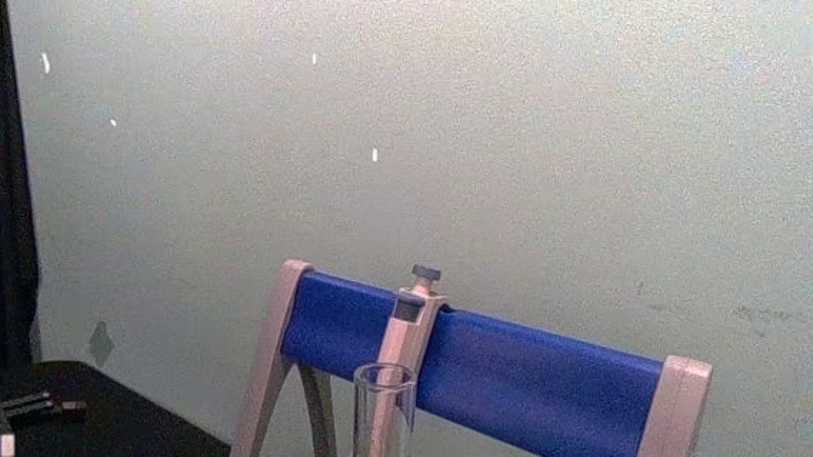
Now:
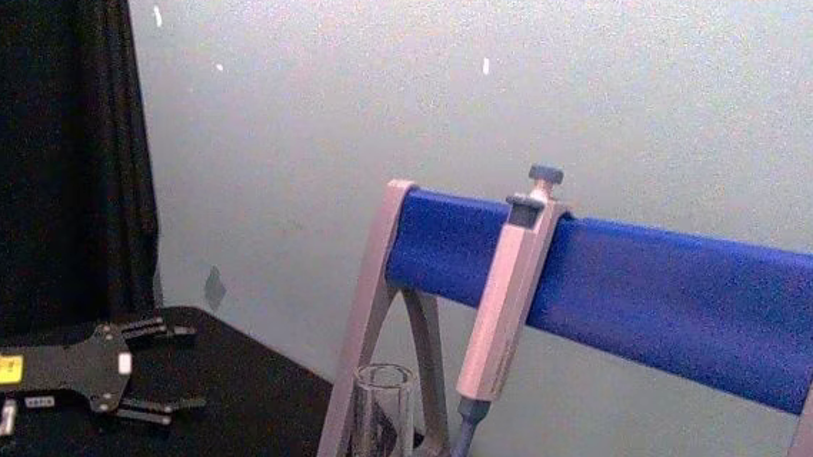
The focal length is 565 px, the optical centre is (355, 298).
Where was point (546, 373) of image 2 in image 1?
[431, 434]
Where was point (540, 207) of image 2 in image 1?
[422, 303]
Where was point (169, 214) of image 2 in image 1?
[52, 265]
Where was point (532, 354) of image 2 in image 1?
[418, 417]
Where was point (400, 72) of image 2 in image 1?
[295, 150]
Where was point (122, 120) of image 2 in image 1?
[0, 166]
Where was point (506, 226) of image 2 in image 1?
[392, 318]
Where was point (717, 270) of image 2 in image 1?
[565, 364]
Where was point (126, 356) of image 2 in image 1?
[9, 438]
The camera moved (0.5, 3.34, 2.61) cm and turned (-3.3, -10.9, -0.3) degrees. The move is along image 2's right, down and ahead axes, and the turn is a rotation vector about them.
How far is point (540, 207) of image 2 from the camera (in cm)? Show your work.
Match in image 1: (422, 303)
Lens distortion: small
Corrected for the turn = (422, 303) rotated by (3.3, 10.9, 0.3) degrees = (535, 271)
Disparity in y = 271 - 207 = 64 px
Pixels from centre = 271 - 298 = -27 px
Depth = (focal length * move down - pixels from centre * move ahead) / disparity = (565 * 3.34 - (-27) * 2.61) / 64 = (1887.1 - (-70.47)) / 64 = 1957.57 / 64 = 30.6 cm
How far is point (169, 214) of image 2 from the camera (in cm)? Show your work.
Match in image 1: (52, 265)
Lens distortion: small
Corrected for the turn = (52, 265) rotated by (3.3, 10.9, 0.3) degrees = (178, 235)
Disparity in y = 235 - 214 = 21 px
Pixels from centre = 235 - 298 = -63 px
Depth = (focal length * move down - pixels from centre * move ahead) / disparity = (565 * 3.34 - (-63) * 2.61) / 21 = (1887.1 - (-164.43)) / 21 = 2051.53 / 21 = 97.7 cm
